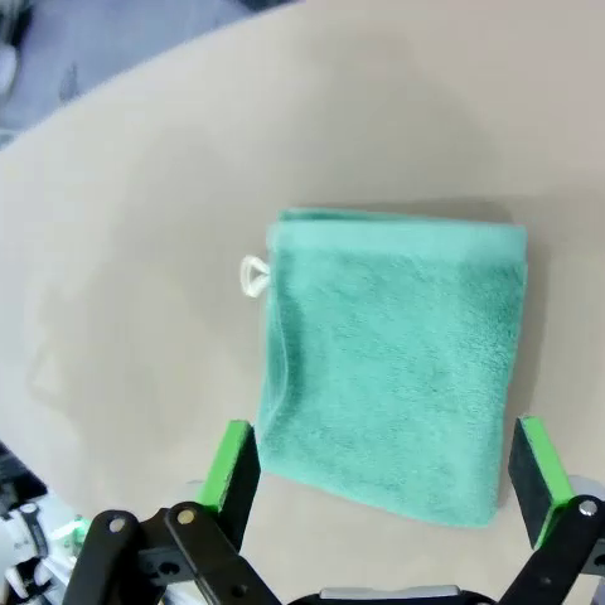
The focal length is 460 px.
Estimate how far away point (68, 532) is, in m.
0.773
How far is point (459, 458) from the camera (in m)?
0.254
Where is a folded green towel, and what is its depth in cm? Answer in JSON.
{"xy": [400, 359], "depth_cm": 27.4}
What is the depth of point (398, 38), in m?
0.276
